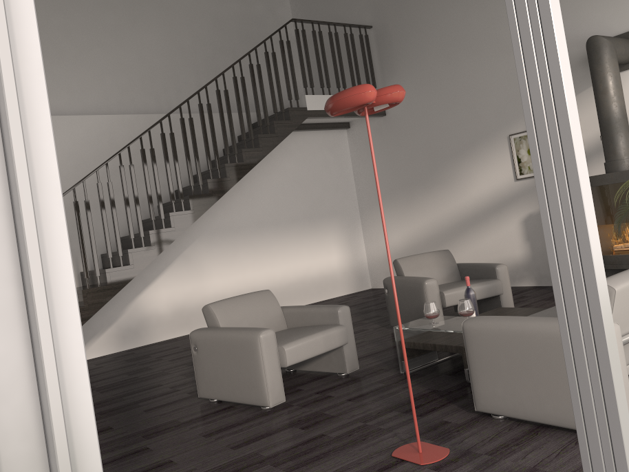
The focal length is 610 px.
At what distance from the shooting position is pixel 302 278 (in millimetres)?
9382

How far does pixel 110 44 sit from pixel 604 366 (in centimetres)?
868

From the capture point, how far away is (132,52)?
911cm

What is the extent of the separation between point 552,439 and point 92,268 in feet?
19.9

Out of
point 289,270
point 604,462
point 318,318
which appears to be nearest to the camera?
point 604,462

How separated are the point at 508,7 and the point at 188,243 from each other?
6.86m

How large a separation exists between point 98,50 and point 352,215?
463 cm

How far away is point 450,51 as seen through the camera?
26.9 ft

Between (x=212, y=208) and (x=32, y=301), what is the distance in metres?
7.78

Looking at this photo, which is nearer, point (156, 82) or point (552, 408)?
point (552, 408)

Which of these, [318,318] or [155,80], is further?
[155,80]

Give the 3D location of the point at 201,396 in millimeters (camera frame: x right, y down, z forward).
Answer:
(-839, 1196, 4606)

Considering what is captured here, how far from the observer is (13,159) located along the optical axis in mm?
878

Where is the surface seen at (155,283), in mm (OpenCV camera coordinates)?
(-2076, 624, 8024)

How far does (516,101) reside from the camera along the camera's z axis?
7.49 m

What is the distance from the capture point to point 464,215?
27.5ft

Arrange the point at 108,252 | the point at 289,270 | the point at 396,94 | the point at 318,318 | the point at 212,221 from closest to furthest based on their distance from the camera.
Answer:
the point at 396,94
the point at 318,318
the point at 108,252
the point at 212,221
the point at 289,270

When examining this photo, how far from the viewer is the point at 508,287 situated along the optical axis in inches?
230

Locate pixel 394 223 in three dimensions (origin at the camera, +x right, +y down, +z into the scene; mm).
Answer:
(1252, -190, 9518)

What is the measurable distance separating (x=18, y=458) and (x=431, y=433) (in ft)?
8.76

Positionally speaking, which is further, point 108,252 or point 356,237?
point 356,237

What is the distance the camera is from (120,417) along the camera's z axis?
179 inches

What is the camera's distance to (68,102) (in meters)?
8.51
